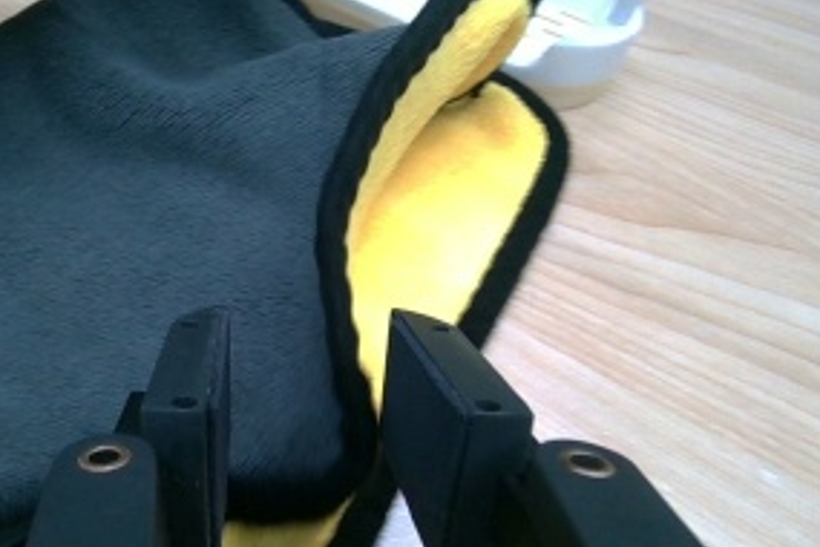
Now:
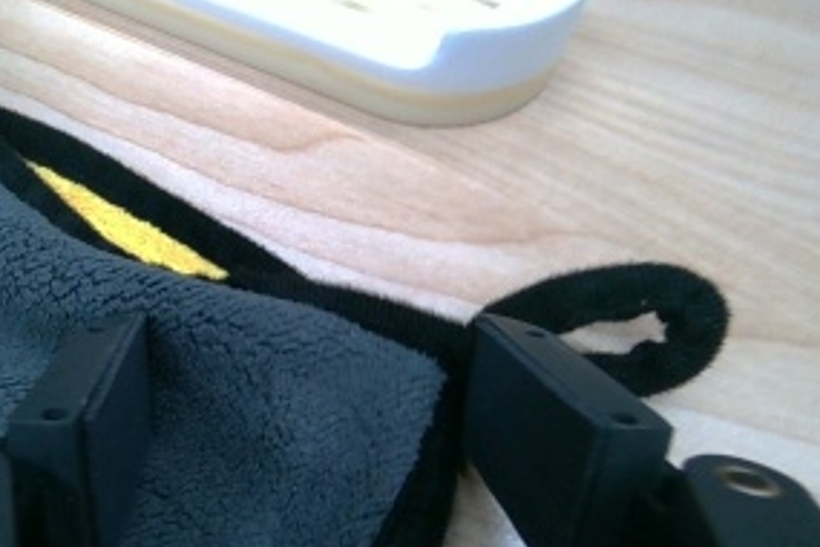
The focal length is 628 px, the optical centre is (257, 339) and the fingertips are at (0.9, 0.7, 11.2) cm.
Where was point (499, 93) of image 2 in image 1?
[575, 90]
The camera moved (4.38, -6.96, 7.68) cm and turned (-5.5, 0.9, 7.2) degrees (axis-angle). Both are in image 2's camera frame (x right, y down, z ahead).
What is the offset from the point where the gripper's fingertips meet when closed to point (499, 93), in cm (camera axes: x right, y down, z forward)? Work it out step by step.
In image 1: (575, 90)
Lens distortion: small
Without the rotation = (575, 90) rotated by (5.5, -0.9, -7.2) degrees = (539, -20)
Parallax in y = -20 - 93 = -113 px
Pixels from centre = -20 - 339 = -359 px
Depth = (focal length * move down - pixels from centre * move ahead) / parallax = (628 * (-6.96) - (-359) * 7.68) / (-113) = (-4370.88 - (-2757.12)) / (-113) = -1613.76 / (-113) = 14.3 cm
Right of the camera = (x - centre x) * depth / focal length = (499 - 257) * 14.3 / 628 = 5.5 cm
Down from the camera = (y - centre y) * depth / focal length = (93 - 339) * 14.3 / 628 = -5.6 cm
Offset = (right, down, depth) - fingertips = (5.5, -5.6, 14.3) - (0.9, 0.7, 11.2) = (4.6, -6.3, 3.1) cm
Between the fingers? no
